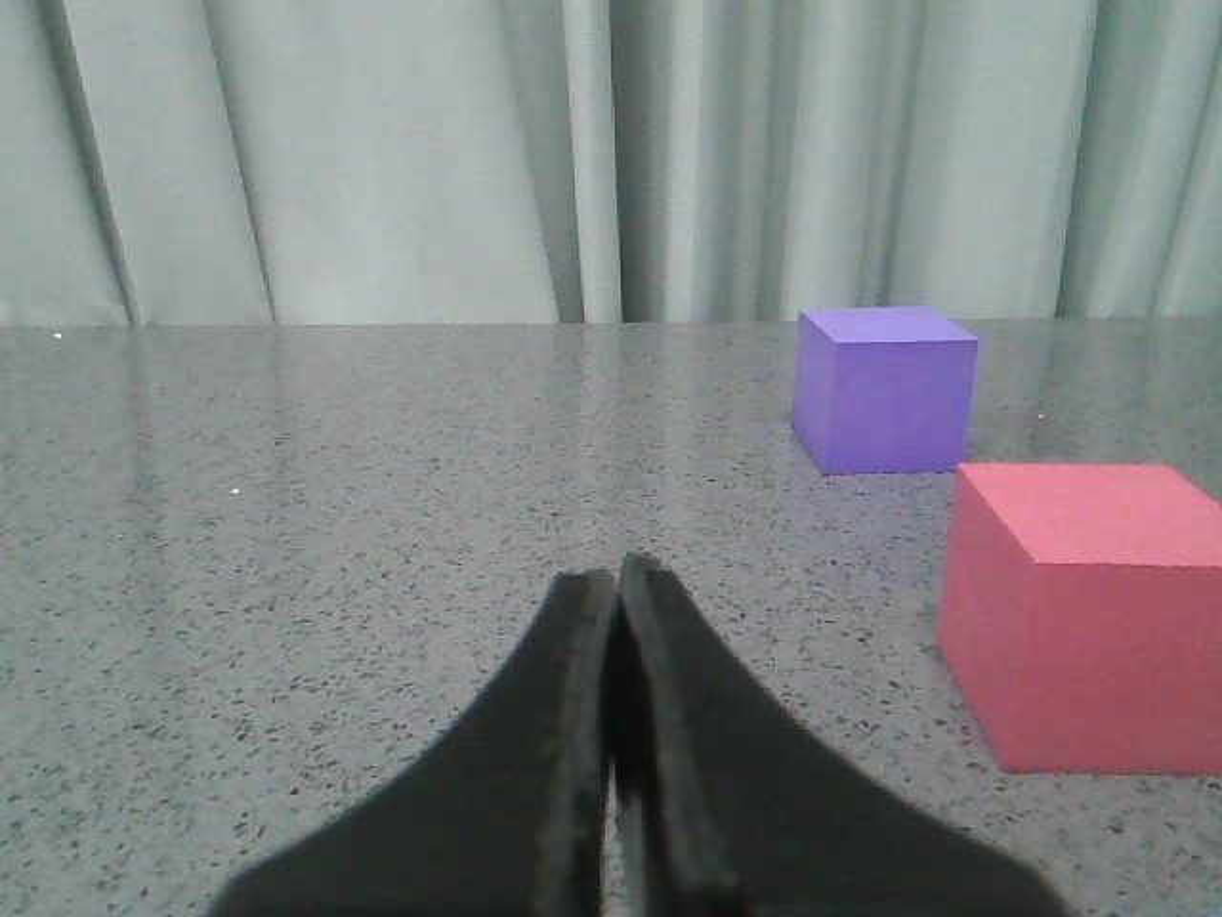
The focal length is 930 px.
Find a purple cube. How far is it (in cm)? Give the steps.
Pixel: (884, 377)
Endpoints: (795, 389), (970, 389)
Apparent span = 970 - 795 = 175 px
True span: about 8.0 cm
Depth = focal length * true span / apparent span = 930 * 8.0 / 175 = 42.5 cm
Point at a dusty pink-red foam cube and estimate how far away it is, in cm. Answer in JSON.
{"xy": [1079, 616], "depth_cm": 21.8}
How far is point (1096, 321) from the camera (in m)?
0.65
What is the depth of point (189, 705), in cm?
26.0
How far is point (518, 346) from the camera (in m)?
0.59
